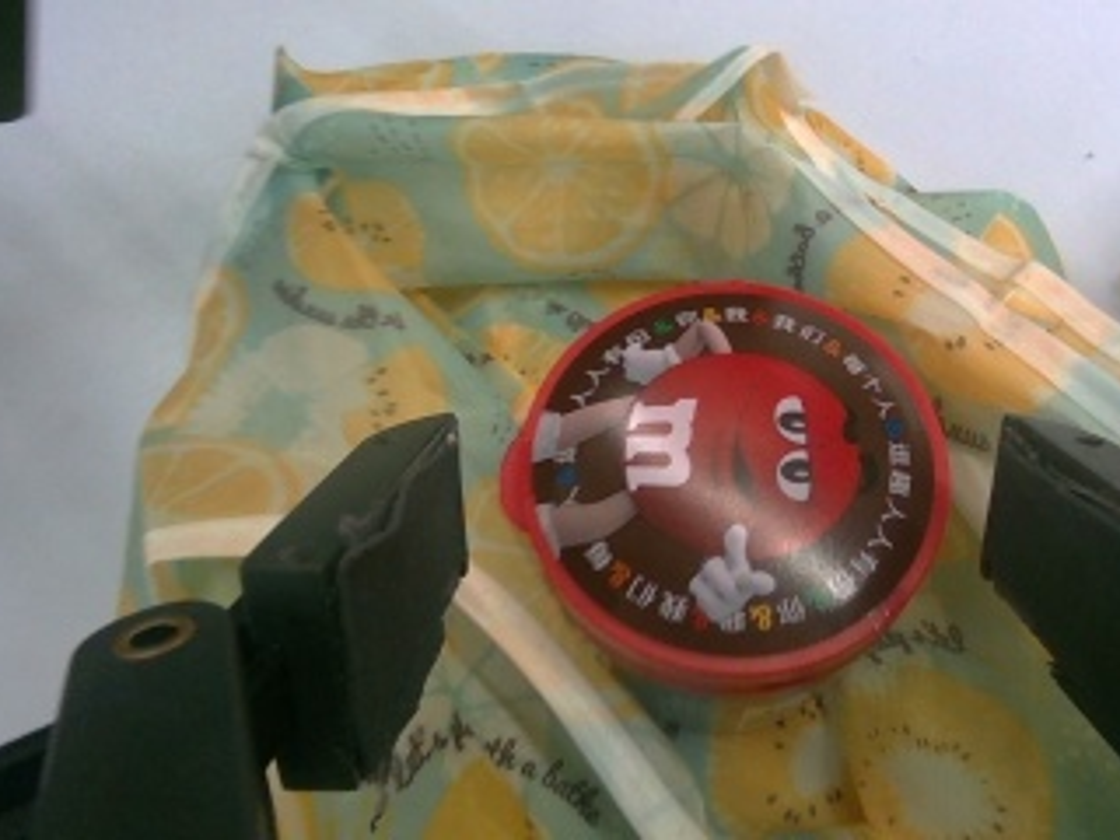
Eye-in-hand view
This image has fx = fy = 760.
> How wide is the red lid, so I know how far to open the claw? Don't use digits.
Six centimetres.
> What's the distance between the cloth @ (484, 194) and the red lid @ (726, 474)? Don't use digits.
Eleven centimetres.
